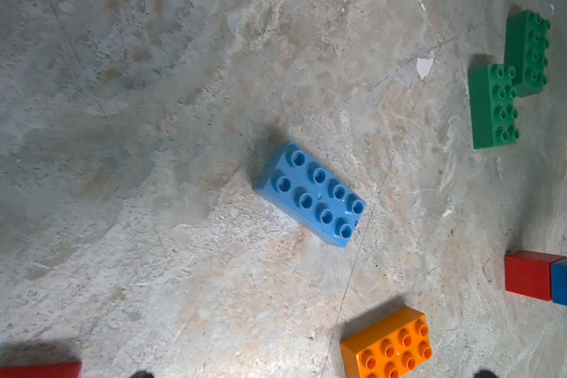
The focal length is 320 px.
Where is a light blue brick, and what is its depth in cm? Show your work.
Location: (296, 183)
Opposite edges: (269, 162), (355, 225)
Size in the image = √((355 − 269)² + (225 − 162)²) = 107 px
Real size ≈ 6.5 cm
Depth = focal length × real size ÷ size in the image = 320 × 6.5 ÷ 107 = 19.4 cm
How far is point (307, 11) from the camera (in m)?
0.21
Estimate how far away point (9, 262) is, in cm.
14.2
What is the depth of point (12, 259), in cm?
14.2
